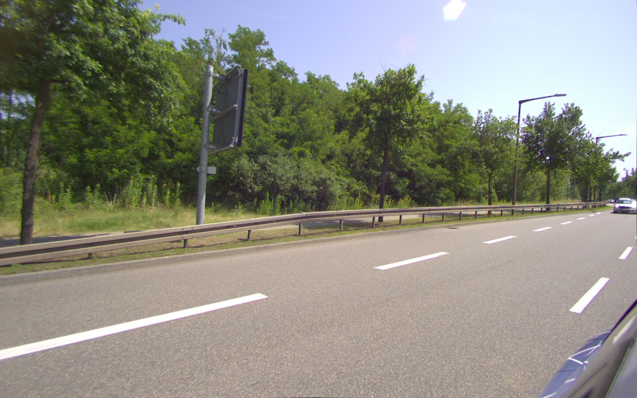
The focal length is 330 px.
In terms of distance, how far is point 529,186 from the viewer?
42101 millimetres

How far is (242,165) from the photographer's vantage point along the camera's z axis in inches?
675

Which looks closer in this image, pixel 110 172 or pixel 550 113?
pixel 110 172

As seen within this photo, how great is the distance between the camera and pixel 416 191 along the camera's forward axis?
2693 centimetres

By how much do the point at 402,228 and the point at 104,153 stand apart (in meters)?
13.1

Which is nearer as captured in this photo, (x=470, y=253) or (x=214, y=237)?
(x=470, y=253)

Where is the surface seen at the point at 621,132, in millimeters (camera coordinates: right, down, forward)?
(36023, -7099, 38636)

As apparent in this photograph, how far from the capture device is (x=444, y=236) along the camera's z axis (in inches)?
472

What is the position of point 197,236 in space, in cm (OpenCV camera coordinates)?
(-301, 103, 849)

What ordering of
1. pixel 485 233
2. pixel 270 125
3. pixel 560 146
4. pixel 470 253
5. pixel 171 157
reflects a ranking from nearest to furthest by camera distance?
pixel 470 253 → pixel 485 233 → pixel 171 157 → pixel 270 125 → pixel 560 146

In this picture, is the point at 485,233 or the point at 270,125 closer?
the point at 485,233

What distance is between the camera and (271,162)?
18643mm

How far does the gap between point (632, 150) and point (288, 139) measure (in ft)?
120

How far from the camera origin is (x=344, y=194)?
78.1ft

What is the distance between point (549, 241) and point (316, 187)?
34.1 ft

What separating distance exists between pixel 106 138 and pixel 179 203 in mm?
4173

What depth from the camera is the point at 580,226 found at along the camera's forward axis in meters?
16.6

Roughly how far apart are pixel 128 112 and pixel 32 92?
7.53 feet

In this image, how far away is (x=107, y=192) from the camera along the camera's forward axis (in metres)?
15.3

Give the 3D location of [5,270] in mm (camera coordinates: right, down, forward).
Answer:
(-5322, 1258, 5683)

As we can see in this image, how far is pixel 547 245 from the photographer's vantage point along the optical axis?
1025 cm

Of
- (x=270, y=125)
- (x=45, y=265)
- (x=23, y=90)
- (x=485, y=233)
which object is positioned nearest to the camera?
(x=45, y=265)

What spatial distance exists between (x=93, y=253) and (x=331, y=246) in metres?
5.87
